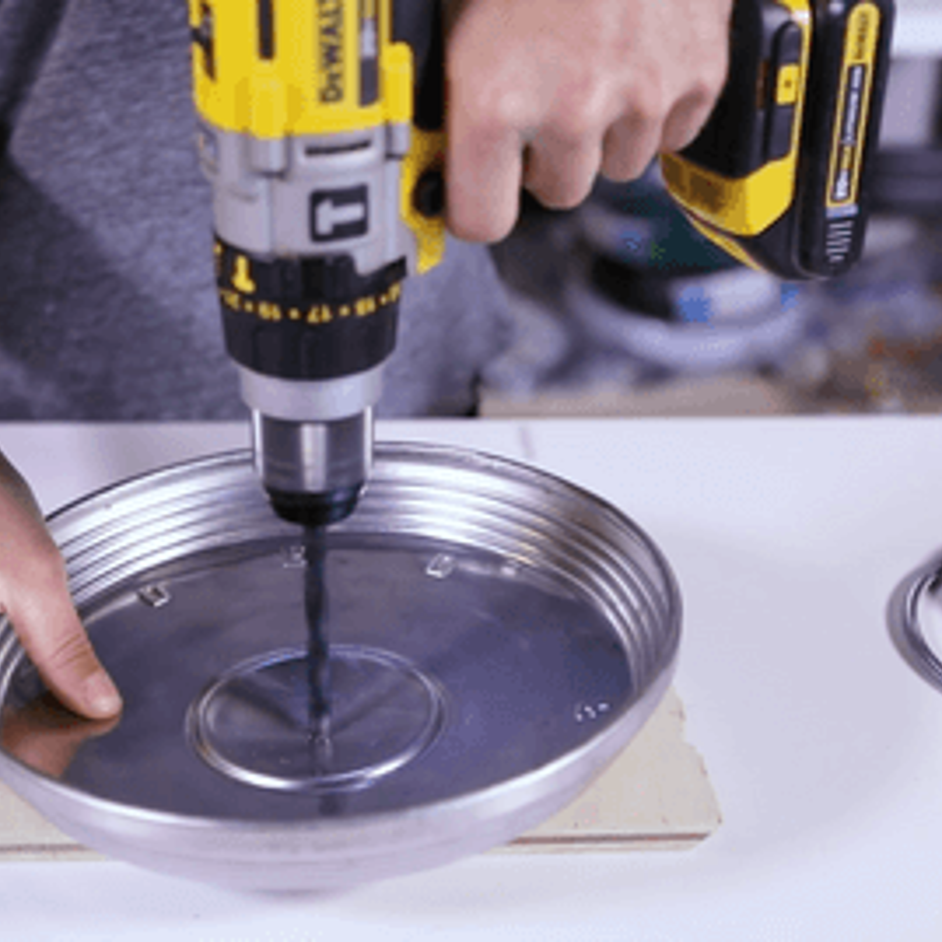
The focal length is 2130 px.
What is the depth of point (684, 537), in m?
0.872
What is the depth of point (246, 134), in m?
0.620
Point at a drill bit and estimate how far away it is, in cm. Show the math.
Pixel: (316, 646)
Edges: (313, 527), (323, 761)
Size in the image = √((323 − 313)² + (761 − 527)²) = 234 px
Actual size ≈ 8.0 cm
Depth = focal length × actual size ÷ size in the image = 2130 × 8.0 ÷ 234 = 72.8 cm
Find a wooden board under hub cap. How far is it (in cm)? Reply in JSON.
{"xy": [586, 824], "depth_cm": 70.8}
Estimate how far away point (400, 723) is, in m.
0.708
